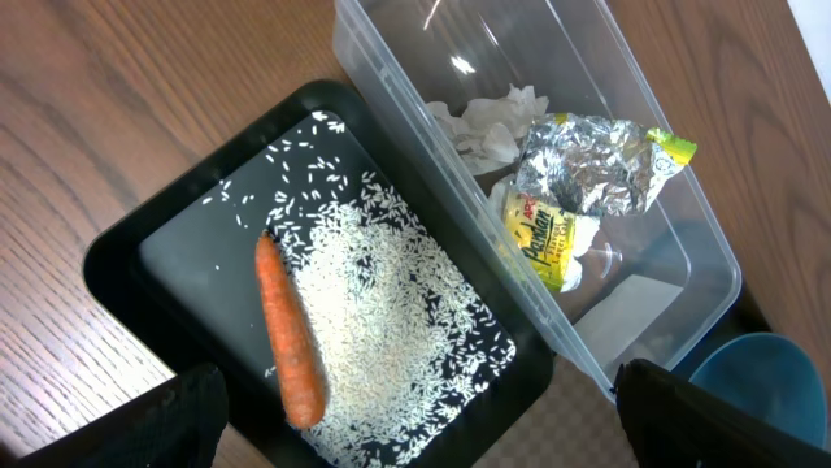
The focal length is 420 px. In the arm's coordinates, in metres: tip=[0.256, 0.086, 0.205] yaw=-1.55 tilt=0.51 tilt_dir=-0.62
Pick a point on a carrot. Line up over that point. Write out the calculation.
Carrot: pixel (292, 349)
Going straight down, the gripper lands at: (321, 267)
Error right in the picture ≈ -0.020 m
Error up in the picture ≈ -0.050 m
Picture right, in the arm's axes = (cos(yaw), sin(yaw)) = (cos(-1.55), sin(-1.55)) = (0.021, -1.000)
Picture up, in the arm's axes = (-sin(yaw), cos(yaw)) = (1.000, 0.021)
Move = error right · picture right + error up · picture up = -0.020 · (0.021, -1.000) + (-0.050) · (1.000, 0.021) = (-0.050, 0.019) m
Goal = tip + move = (0.256, 0.086) + (-0.050, 0.019) = (0.206, 0.105) m
Length of the move = √((-0.050)² + 0.019²) = 0.053 m
Lined up to begin with (within 0.02 m)? 0.053 ≥ 0.02, so no
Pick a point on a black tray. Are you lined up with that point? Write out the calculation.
Black tray: pixel (131, 277)
Going straight down, the gripper lands at: (321, 267)
Error right in the picture ≈ -0.117 m
Error up in the picture ≈ -0.003 m
Picture right, in the arm's axes = (cos(yaw), sin(yaw)) = (cos(-1.55), sin(-1.55)) = (0.021, -1.000)
Picture up, in the arm's axes = (-sin(yaw), cos(yaw)) = (1.000, 0.021)
Move = error right · picture right + error up · picture up = -0.117 · (0.021, -1.000) + (-0.003) · (1.000, 0.021) = (-0.005, 0.117) m
Goal = tip + move = (0.256, 0.086) + (-0.005, 0.117) = (0.251, 0.203) m
Length of the move = √((-0.005)² + 0.117²) = 0.117 m
Lined up (within 0.02 m)? 0.117 ≥ 0.02, so no
